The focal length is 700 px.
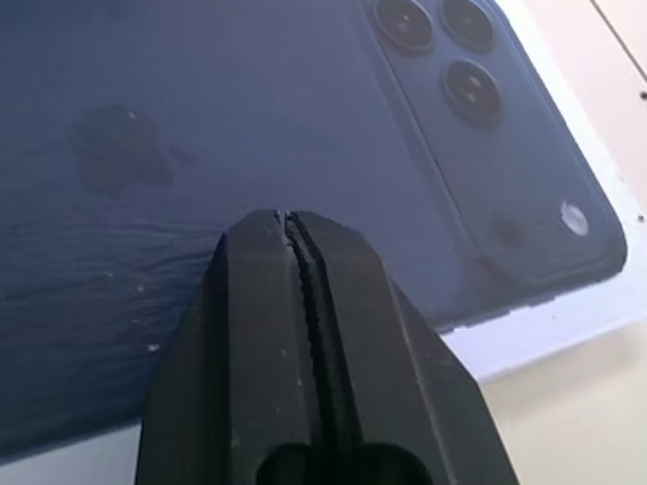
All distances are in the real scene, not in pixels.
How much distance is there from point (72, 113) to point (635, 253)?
0.11 meters

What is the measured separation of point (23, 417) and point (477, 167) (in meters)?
0.09

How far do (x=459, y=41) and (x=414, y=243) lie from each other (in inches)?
2.14

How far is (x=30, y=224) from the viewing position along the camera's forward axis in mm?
89

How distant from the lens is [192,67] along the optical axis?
0.370ft

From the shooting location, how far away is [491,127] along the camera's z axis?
0.14m

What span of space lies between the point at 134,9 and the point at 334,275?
6.5cm

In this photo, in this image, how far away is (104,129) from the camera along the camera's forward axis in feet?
0.33

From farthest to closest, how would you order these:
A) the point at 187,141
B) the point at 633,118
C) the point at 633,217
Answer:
the point at 633,118
the point at 633,217
the point at 187,141

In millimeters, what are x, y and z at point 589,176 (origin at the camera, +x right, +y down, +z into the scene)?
(54, -14, 151)

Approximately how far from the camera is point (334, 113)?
0.410 ft

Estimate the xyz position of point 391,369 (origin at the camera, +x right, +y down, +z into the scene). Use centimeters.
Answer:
(0.6, 1.2, 6.6)

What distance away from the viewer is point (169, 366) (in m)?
0.07

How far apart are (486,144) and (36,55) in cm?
8.7

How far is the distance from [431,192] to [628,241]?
0.05 metres

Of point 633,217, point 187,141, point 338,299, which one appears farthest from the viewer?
point 633,217

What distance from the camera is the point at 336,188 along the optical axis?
118 millimetres

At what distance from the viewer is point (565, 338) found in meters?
0.13

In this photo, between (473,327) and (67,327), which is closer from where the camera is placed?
(67,327)

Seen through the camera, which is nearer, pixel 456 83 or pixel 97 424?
pixel 97 424

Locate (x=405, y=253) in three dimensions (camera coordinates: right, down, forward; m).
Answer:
(0.013, 0.002, 0.119)

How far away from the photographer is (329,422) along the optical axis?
6.3cm

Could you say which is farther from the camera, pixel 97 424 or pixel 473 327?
pixel 473 327
